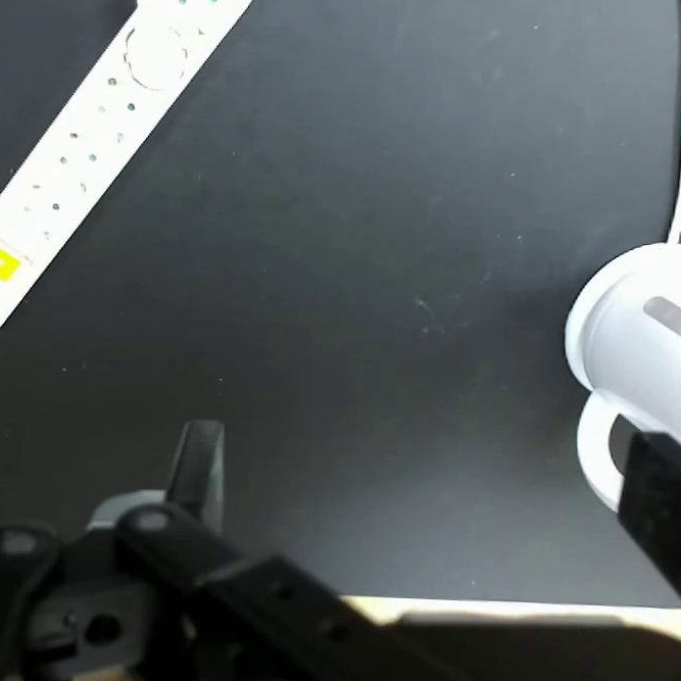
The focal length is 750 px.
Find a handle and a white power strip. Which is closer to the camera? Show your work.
Handle: pixel (601, 414), depth ≈ 58.3 cm
White power strip: pixel (175, 31), depth ≈ 45.7 cm
Depths: 45.7 < 58.3
Closer to the camera: white power strip
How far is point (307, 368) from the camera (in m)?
0.597
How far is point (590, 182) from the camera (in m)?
0.562
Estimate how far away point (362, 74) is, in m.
0.510
